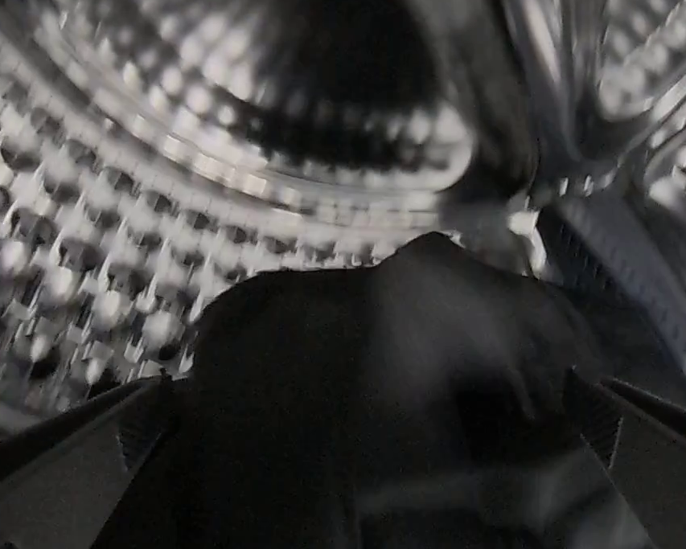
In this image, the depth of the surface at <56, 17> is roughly 0.18 metres.
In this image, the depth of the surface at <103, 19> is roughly 0.19 metres.
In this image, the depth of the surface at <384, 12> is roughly 0.18 metres.
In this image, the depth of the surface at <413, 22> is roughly 0.18 metres.
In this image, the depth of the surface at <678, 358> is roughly 0.17 metres.
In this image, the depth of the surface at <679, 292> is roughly 0.19 metres.
